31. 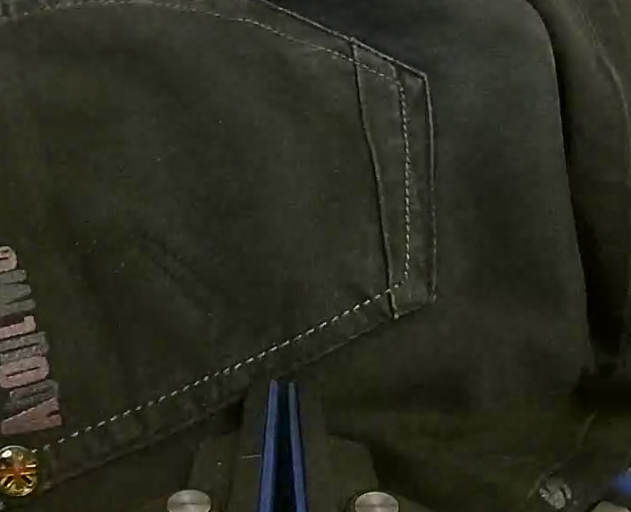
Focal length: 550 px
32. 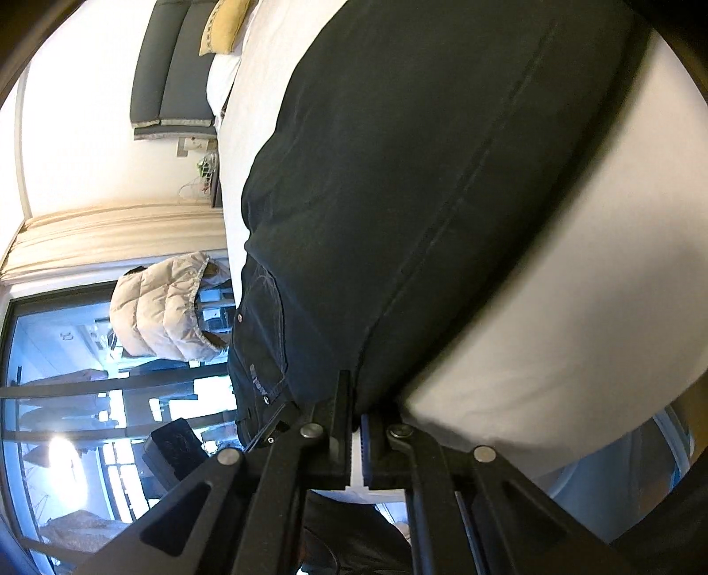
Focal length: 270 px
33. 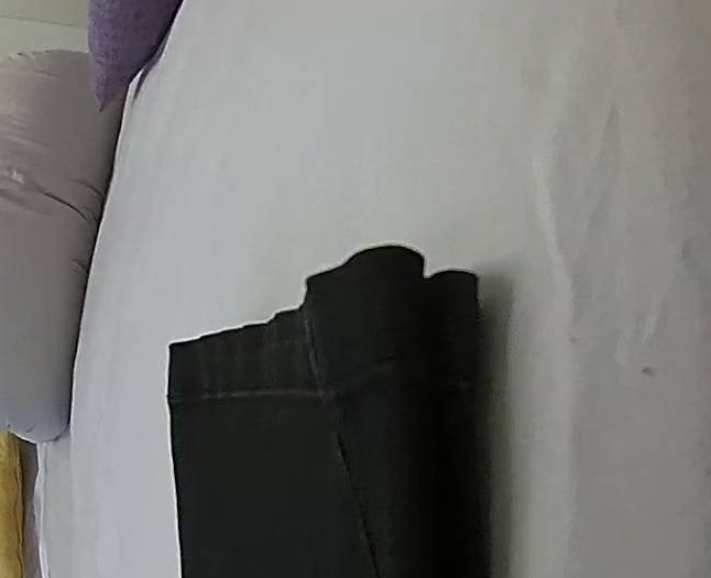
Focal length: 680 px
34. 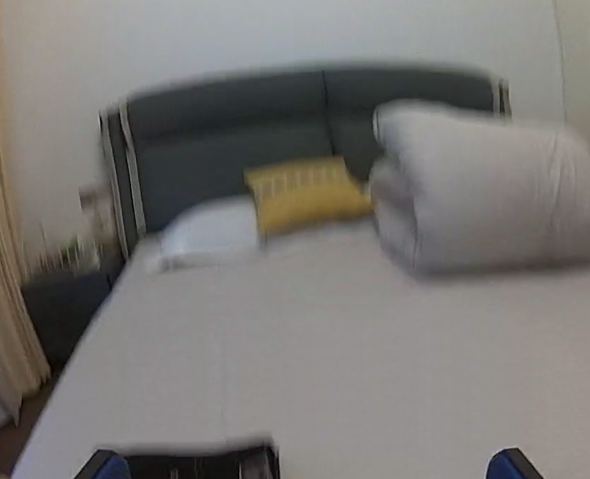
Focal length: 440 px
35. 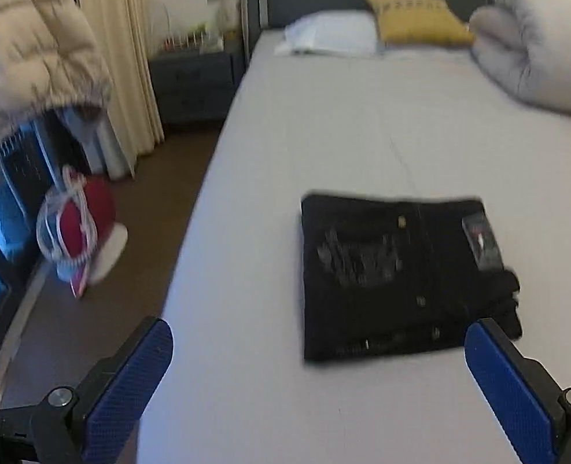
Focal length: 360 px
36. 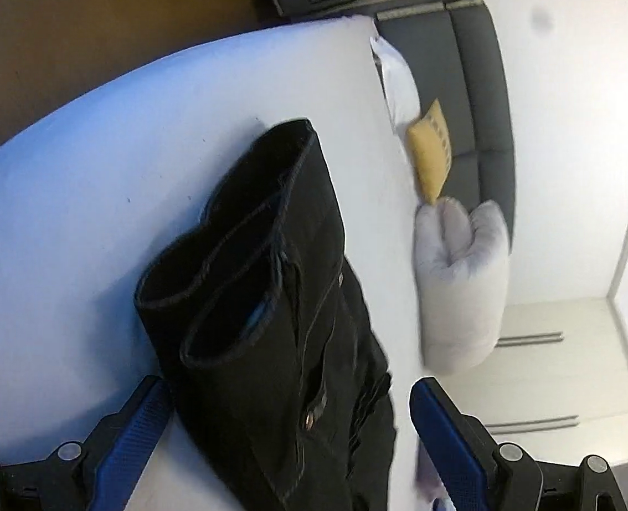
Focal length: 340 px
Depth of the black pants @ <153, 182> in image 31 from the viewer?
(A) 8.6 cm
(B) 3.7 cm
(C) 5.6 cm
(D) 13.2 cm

(D)

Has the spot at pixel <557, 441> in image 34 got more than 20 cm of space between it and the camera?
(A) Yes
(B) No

(A)

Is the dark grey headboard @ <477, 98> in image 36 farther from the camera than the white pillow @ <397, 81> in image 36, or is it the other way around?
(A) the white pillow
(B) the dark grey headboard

(B)

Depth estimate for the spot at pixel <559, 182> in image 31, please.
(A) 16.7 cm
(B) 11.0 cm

(A)

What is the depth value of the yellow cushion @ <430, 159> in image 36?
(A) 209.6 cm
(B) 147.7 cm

(B)

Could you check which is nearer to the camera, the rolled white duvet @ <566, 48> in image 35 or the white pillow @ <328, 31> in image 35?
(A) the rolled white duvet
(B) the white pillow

(A)

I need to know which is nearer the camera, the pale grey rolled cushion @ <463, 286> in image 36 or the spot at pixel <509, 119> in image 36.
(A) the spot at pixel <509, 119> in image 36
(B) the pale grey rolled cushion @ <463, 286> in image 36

(B)

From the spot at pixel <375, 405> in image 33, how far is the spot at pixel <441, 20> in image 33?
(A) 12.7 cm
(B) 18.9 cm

(A)

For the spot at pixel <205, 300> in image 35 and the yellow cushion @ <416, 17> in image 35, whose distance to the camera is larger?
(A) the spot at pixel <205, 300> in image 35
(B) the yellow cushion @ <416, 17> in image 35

(B)

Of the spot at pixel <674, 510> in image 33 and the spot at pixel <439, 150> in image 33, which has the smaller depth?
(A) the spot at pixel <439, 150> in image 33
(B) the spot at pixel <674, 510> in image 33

(B)

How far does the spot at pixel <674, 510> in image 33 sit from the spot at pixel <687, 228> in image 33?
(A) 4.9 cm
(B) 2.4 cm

(A)

